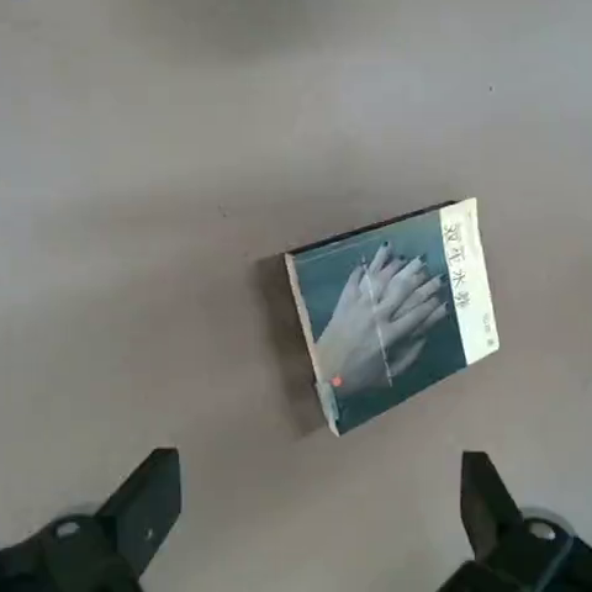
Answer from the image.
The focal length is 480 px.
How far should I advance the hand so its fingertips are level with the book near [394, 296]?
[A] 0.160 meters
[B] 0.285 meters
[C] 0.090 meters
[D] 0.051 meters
B
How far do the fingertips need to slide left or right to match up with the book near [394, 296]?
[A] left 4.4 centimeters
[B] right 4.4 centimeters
B
